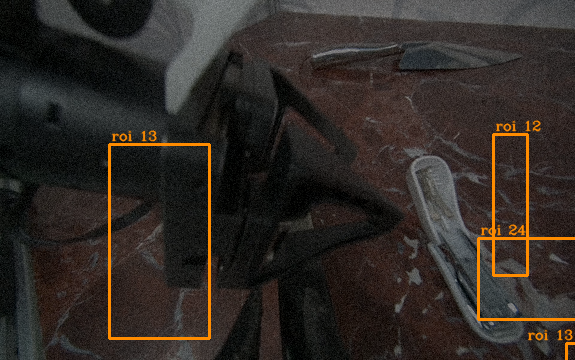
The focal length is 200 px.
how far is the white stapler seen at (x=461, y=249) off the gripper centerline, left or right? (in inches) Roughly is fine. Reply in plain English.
The lateral offset of the white stapler seen at (x=461, y=249) from the gripper fingertips is 5 inches right.
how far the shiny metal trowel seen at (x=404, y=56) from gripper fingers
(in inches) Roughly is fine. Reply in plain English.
The straight-line distance between the gripper tips and the shiny metal trowel seen at (x=404, y=56) is 14 inches.
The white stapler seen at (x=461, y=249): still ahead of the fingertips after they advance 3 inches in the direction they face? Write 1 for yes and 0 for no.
0
